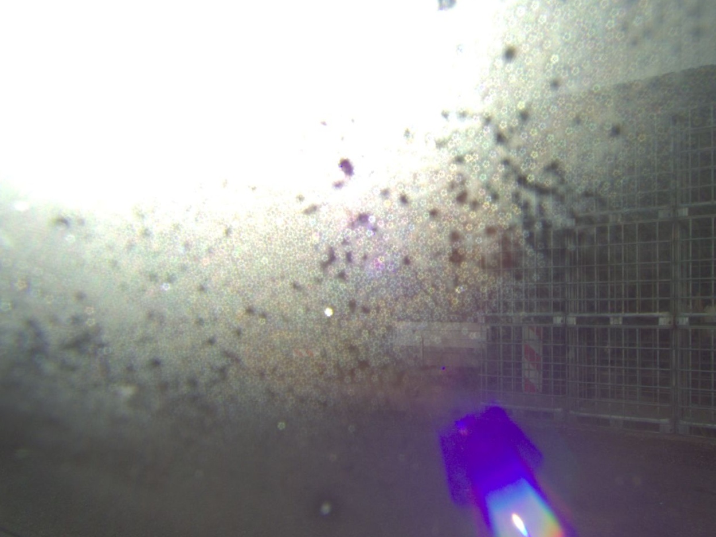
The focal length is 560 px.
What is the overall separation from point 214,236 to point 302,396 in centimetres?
1854

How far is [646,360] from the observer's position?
6835mm

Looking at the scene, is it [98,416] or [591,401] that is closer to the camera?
[591,401]

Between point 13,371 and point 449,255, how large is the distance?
51.9 ft

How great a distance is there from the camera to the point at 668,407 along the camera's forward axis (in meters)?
6.59

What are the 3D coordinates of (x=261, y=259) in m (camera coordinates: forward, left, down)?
(12.97, 2.15, -0.18)

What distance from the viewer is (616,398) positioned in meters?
7.54

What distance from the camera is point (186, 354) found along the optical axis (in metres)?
13.4

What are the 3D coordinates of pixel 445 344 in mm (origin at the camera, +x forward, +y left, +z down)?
(9300, -1483, 1230)

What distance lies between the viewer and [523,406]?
711 centimetres

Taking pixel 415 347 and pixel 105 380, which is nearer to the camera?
pixel 415 347

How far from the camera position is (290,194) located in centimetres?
1855

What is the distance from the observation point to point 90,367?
1442 cm

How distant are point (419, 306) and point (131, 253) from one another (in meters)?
23.0

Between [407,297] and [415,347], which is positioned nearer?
[415,347]

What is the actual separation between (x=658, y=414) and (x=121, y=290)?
73.0 feet

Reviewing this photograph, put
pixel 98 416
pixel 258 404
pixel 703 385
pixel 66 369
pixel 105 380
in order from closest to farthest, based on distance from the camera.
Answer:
pixel 703 385 < pixel 98 416 < pixel 258 404 < pixel 105 380 < pixel 66 369

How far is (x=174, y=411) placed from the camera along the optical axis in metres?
8.29

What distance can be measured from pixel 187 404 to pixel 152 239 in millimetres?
21043

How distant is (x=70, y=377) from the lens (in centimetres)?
1255

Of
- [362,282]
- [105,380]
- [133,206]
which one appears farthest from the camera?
[133,206]

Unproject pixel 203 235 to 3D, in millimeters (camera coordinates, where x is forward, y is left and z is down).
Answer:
(26476, 6951, -1397)

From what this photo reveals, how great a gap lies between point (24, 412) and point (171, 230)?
1792cm
